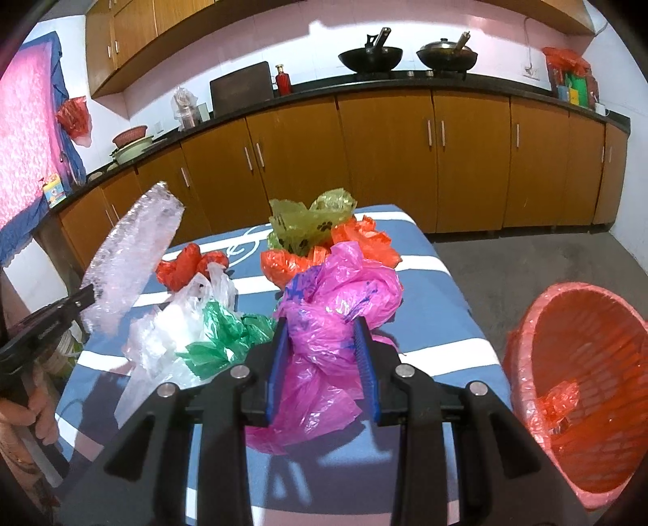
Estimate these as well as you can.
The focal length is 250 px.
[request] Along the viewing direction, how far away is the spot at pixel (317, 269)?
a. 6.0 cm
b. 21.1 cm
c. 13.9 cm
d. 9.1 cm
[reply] c
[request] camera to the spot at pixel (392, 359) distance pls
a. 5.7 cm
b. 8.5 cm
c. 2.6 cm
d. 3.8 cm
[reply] b
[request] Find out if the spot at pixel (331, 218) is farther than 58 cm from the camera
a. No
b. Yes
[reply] a
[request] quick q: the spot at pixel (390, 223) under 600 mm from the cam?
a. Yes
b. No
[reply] a
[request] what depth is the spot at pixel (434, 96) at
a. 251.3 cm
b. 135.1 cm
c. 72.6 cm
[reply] c
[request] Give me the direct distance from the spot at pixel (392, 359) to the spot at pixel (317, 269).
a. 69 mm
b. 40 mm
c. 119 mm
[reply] a
